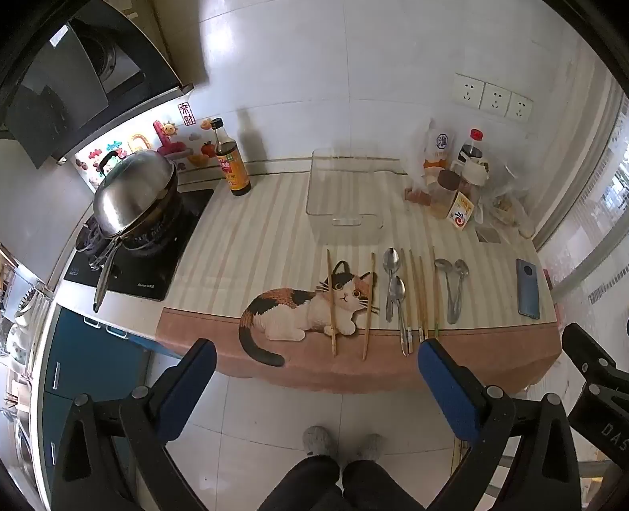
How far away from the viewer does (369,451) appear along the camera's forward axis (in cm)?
79.7

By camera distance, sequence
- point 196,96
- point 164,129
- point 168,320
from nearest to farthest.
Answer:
point 168,320 < point 196,96 < point 164,129

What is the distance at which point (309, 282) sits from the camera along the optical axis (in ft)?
1.672

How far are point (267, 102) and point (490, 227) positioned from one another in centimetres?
68.8

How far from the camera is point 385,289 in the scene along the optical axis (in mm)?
483

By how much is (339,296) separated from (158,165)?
0.580m

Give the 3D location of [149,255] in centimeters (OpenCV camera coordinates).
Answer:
(-48.4, -0.6, 60.3)

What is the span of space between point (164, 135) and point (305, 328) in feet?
2.463

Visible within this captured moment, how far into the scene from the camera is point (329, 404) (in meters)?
1.012

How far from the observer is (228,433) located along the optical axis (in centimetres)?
94.8

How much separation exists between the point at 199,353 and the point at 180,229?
0.673 metres

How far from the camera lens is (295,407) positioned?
3.334 feet

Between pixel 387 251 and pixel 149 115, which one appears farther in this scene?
pixel 149 115

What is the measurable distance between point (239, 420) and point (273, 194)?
108.4 cm

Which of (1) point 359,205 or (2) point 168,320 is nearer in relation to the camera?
(2) point 168,320

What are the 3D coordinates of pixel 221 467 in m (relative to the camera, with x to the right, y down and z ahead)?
(-0.483, 1.075, 0.830)

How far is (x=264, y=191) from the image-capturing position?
0.701m

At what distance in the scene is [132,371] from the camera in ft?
3.332

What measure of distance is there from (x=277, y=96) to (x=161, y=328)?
2.109 feet

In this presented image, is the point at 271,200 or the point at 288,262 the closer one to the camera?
the point at 288,262

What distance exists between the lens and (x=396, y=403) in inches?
38.35

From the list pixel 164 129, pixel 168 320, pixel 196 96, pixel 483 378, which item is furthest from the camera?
pixel 164 129

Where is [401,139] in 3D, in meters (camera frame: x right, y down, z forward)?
(0.244, -0.329, 0.605)
